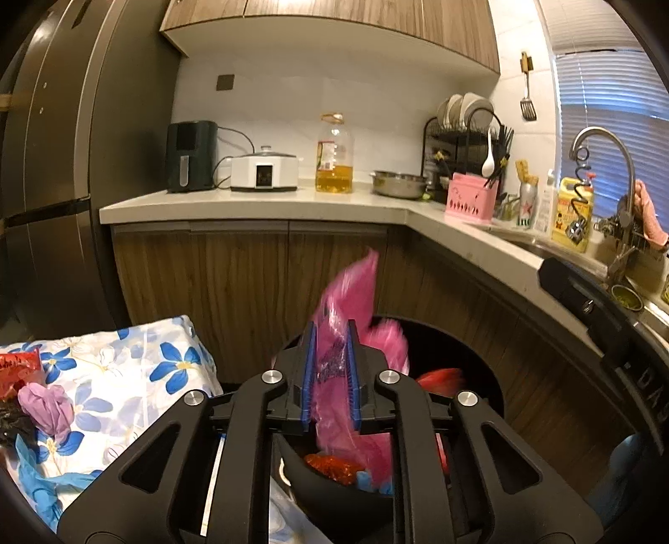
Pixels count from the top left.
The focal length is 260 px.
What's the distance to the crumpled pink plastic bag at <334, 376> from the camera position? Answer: 4.0 inches
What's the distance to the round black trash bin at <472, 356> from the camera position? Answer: 9.5 inches
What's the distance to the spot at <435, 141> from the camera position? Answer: 46.0 inches
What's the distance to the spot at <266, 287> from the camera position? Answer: 29.5 inches
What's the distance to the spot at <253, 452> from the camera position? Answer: 1.8 inches
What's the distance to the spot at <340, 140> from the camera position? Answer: 36.8 inches
